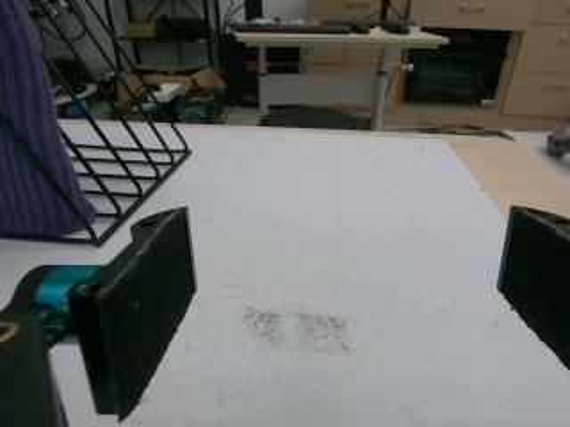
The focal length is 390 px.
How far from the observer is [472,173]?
39.5 cm

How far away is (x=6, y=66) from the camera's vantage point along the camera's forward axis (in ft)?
0.667

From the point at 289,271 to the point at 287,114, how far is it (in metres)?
1.148

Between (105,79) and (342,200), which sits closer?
(342,200)

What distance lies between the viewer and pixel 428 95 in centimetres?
258.1

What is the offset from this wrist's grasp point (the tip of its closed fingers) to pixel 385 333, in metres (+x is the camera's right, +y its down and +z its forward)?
(0.033, 0.051, 0.071)

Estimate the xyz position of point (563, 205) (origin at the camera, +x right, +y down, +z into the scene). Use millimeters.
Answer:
(252, -7, 335)

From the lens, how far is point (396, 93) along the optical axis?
2.565 m

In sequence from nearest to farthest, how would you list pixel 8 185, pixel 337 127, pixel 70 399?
1. pixel 70 399
2. pixel 8 185
3. pixel 337 127

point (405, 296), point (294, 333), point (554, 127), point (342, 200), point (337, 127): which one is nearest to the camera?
point (294, 333)

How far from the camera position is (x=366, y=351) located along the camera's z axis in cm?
17.4

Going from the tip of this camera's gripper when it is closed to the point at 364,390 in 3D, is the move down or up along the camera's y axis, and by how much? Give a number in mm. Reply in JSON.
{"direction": "down", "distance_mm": 66}

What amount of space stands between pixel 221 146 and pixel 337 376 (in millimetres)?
289

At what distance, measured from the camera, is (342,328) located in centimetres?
18.6

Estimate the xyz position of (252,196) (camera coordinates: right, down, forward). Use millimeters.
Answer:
(-25, -13, 306)

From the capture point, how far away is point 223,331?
185 mm

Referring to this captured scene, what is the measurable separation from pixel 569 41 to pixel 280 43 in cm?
206.3

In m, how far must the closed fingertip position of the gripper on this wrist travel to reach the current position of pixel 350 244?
0.140

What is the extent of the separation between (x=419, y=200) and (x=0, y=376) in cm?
29.1

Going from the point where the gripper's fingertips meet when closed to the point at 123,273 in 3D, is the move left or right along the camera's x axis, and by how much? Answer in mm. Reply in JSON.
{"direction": "left", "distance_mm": 44}

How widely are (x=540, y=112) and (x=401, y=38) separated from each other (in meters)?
1.689

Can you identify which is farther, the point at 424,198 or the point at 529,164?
the point at 529,164

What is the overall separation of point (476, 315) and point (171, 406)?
14.9 centimetres

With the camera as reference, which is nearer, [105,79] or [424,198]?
[424,198]

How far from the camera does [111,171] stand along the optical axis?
345mm

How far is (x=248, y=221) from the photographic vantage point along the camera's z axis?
0.898 feet

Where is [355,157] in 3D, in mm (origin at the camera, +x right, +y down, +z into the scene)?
(69, -55, 377)
